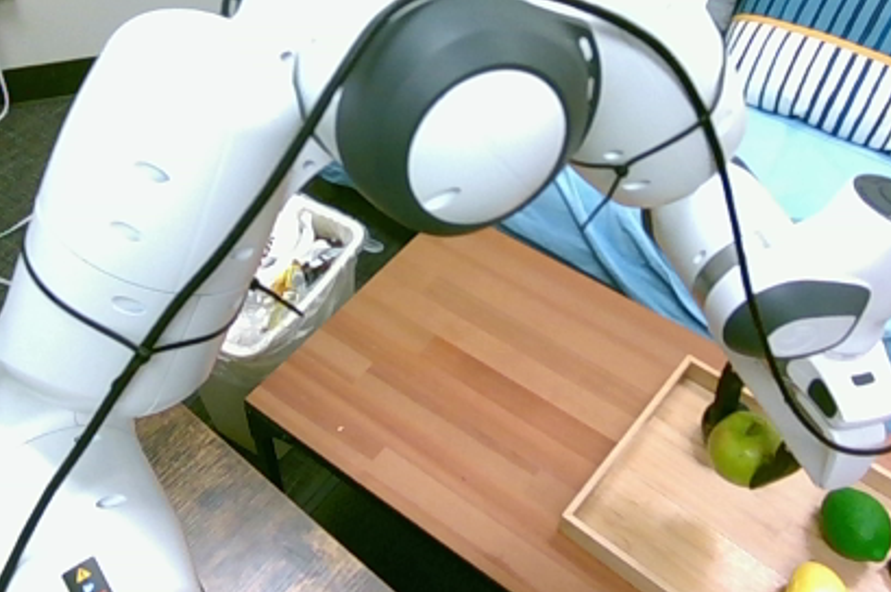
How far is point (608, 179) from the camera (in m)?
0.50
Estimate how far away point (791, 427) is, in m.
0.77
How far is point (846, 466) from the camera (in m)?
0.71
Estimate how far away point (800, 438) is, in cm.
75.8
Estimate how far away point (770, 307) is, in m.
0.62
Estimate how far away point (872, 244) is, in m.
0.62
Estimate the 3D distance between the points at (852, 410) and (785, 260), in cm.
15.6
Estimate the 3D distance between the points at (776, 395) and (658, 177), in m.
0.40
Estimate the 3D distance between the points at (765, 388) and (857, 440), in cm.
10.5
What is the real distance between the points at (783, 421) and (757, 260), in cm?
22.3
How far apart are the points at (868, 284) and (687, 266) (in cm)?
12.6
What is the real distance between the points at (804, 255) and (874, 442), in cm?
19.7
